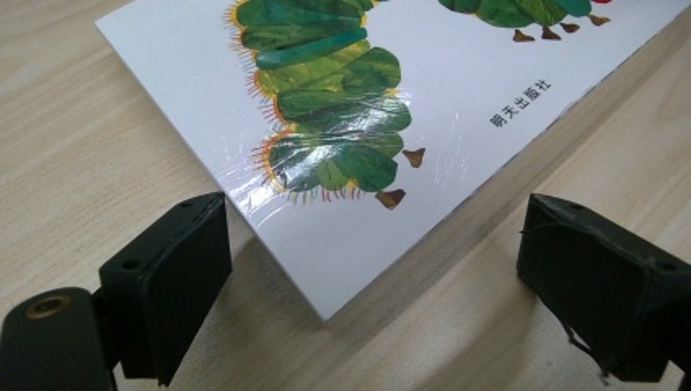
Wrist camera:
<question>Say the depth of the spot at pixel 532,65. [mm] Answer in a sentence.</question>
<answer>The spot at pixel 532,65 sits 105 millimetres from the camera.</answer>
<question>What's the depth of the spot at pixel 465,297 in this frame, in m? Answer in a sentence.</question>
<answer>The z-distance from the camera to the spot at pixel 465,297 is 0.099 metres.</answer>
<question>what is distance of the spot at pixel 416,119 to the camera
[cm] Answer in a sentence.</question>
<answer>From the viewpoint of this photo, the spot at pixel 416,119 is 9.6 centimetres away.</answer>
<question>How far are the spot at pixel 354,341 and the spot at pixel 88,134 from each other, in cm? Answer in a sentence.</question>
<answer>The spot at pixel 88,134 lies at a distance from the spot at pixel 354,341 of about 11.3 centimetres.</answer>
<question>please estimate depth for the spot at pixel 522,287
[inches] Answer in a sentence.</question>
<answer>Seen from the camera, the spot at pixel 522,287 lies at a depth of 3.9 inches.</answer>
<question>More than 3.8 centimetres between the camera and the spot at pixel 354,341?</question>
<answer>Yes.</answer>
